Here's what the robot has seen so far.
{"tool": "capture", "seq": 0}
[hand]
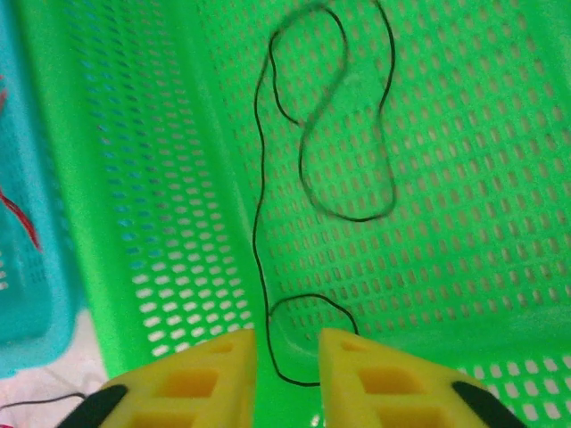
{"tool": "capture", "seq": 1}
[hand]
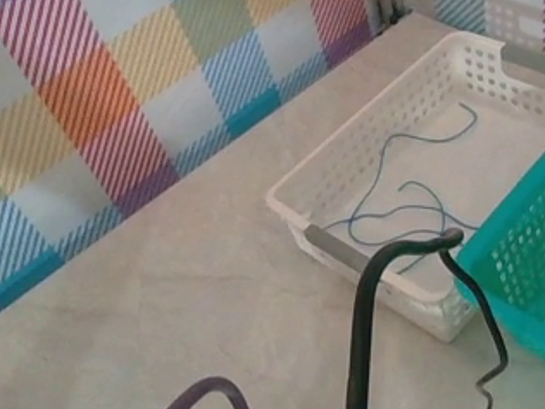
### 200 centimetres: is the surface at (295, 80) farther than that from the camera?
no

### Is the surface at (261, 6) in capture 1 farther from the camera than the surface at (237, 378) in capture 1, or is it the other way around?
the surface at (261, 6) in capture 1

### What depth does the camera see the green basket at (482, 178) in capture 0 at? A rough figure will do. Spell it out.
eighteen centimetres

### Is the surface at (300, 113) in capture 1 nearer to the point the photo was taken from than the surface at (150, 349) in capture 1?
no

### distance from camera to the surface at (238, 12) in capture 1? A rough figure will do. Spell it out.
eighty-four centimetres

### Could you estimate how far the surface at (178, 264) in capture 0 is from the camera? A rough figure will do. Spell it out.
nineteen centimetres

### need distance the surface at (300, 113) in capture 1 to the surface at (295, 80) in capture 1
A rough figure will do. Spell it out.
twelve centimetres

